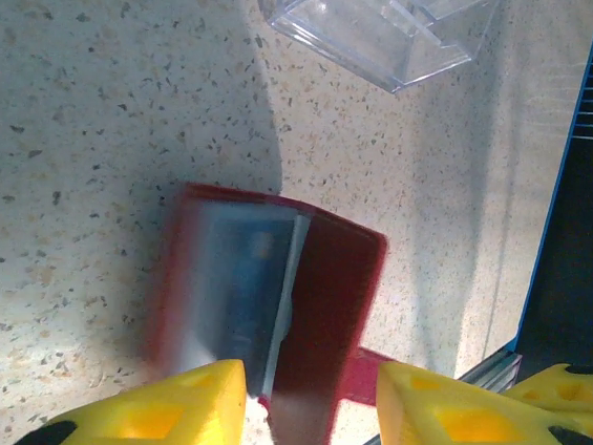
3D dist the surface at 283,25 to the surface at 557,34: 41.9 centimetres
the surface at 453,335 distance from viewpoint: 41.4 centimetres
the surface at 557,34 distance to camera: 44.6 centimetres
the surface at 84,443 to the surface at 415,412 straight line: 5.1 centimetres
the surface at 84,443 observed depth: 5.8 centimetres
